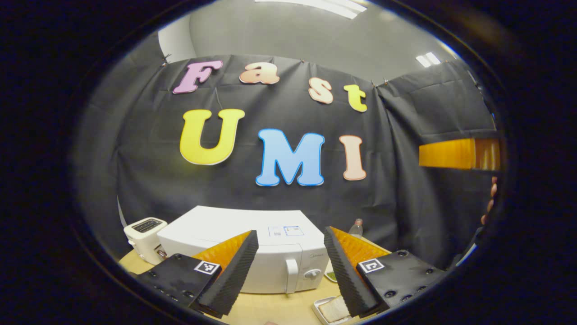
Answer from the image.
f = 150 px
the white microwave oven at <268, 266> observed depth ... 0.245m
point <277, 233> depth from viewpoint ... 0.331m
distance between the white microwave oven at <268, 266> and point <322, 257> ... 0.123m
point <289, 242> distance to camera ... 0.283m
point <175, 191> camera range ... 0.522m
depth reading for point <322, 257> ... 0.255m
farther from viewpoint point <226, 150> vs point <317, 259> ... Point <226, 150>
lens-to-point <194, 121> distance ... 0.589m
